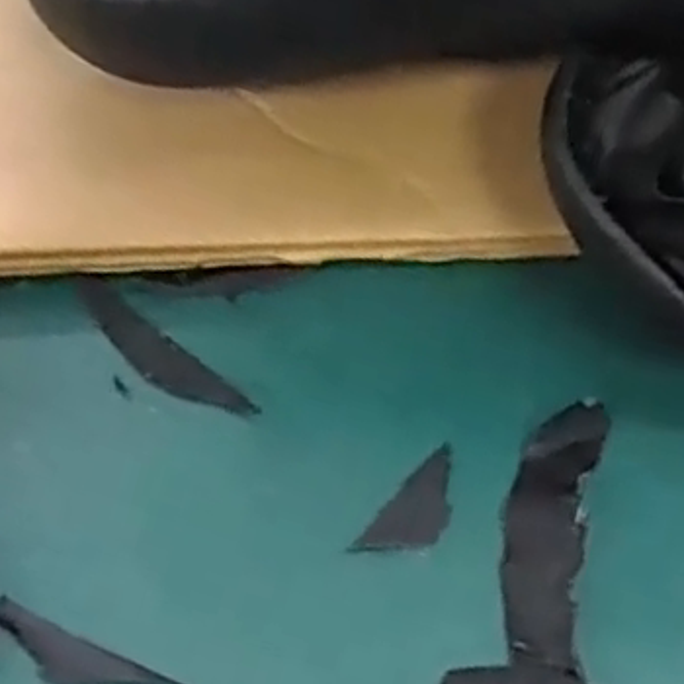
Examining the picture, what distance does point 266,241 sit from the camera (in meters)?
0.380

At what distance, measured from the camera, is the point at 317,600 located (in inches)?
12.60

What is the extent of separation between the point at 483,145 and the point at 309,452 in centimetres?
11.3

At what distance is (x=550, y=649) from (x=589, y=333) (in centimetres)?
9.7

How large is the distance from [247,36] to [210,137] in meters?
0.061

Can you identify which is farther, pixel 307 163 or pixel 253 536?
pixel 307 163

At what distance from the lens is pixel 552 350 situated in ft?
1.161

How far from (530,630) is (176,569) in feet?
0.316

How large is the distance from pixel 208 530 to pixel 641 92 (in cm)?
16.4

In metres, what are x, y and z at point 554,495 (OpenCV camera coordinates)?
(0.058, 0.042, 0.331)

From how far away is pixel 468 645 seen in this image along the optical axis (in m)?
0.309

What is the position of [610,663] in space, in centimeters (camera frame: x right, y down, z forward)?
(6.8, 8.1, 29.8)

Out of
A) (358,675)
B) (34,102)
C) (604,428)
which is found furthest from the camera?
(34,102)

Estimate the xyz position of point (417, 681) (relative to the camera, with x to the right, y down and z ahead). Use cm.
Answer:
(1.9, 8.7, 30.4)

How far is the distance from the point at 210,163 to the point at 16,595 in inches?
5.90

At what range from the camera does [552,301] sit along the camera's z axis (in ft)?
1.187

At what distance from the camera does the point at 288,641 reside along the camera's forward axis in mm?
313

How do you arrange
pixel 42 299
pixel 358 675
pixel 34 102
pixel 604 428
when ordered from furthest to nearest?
pixel 34 102 → pixel 42 299 → pixel 604 428 → pixel 358 675

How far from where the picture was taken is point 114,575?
1.072 ft

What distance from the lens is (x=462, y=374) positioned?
354 mm

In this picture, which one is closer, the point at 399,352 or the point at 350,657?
the point at 350,657

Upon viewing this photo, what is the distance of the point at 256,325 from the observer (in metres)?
0.370

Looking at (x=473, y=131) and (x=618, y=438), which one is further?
(x=473, y=131)
